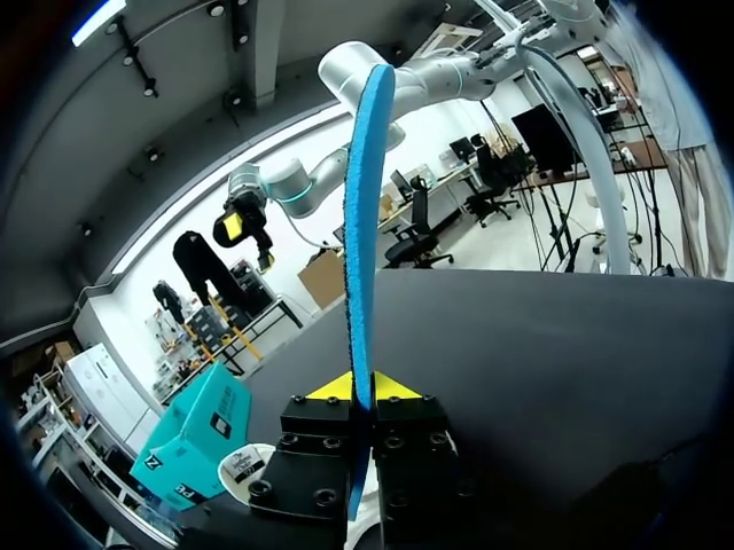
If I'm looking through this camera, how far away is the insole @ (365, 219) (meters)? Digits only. 0.076
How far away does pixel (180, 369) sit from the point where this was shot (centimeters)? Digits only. 234.5
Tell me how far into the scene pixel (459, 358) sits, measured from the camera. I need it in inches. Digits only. 13.3
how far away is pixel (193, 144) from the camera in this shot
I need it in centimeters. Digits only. 225.3
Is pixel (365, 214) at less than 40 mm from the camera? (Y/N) N
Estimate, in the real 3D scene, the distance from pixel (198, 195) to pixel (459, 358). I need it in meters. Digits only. 3.462
